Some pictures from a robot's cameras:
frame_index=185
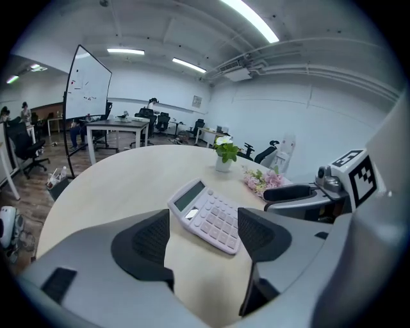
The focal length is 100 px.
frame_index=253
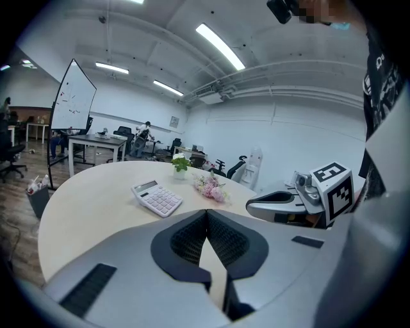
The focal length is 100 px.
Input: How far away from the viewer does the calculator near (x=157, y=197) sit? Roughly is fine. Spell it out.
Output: Twenty-nine centimetres.
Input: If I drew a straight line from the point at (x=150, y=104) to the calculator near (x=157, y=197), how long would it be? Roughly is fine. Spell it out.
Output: Five hundred twenty-six centimetres.
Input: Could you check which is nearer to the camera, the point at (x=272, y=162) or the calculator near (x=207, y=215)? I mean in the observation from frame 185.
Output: The calculator near (x=207, y=215).
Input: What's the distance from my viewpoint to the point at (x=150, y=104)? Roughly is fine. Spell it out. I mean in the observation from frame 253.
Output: Three hundred eighty-seven centimetres.
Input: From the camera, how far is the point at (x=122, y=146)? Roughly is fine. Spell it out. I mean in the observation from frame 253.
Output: Two hundred one centimetres.
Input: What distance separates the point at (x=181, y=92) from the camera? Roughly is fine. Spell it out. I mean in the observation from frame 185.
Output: Three hundred ninety-eight centimetres.
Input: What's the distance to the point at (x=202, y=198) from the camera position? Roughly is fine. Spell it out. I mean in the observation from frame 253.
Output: Forty-one centimetres.
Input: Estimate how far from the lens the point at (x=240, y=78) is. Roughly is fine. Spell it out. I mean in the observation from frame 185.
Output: Two hundred seventy-six centimetres.
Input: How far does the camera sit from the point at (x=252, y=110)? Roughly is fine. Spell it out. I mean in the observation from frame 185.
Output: Two hundred eighty-one centimetres.
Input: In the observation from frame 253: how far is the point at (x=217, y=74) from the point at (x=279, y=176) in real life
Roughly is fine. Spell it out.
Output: Three hundred sixty-two centimetres.
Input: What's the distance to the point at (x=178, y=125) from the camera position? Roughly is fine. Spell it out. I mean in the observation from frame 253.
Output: Five hundred twenty-eight centimetres.
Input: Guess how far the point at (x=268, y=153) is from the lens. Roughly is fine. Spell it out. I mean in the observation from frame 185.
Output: Two hundred three centimetres.
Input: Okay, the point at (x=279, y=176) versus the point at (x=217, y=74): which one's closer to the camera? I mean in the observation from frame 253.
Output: The point at (x=279, y=176).
